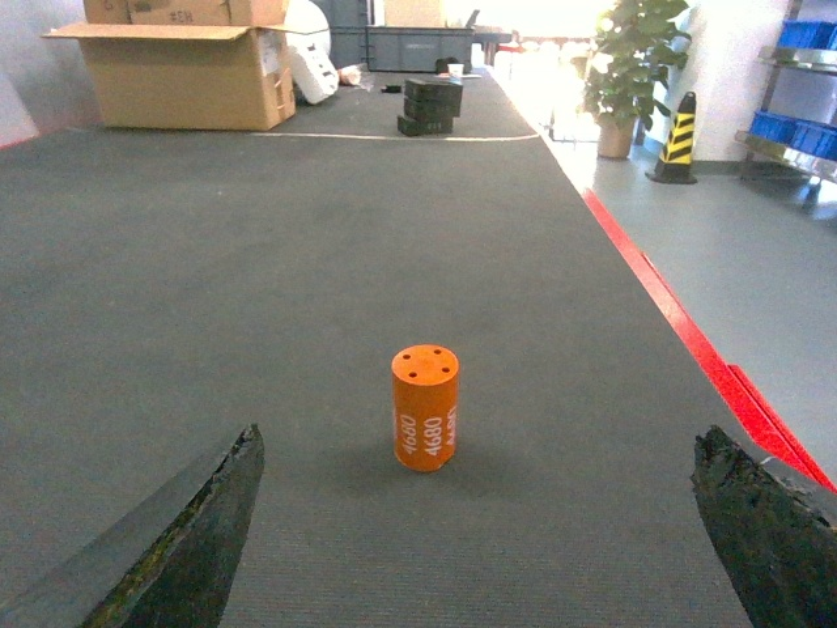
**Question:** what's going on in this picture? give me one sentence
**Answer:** an orange cylinder marked 4680 stands on a dark grey surface between two gripper fingers, with cardboard boxes and other clutter in the background.

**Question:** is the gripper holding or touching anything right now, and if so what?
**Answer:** no, nothing

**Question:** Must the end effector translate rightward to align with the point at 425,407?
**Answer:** No.

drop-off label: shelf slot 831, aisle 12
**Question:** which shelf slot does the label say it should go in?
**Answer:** slot 831

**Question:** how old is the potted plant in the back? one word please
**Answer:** unknown

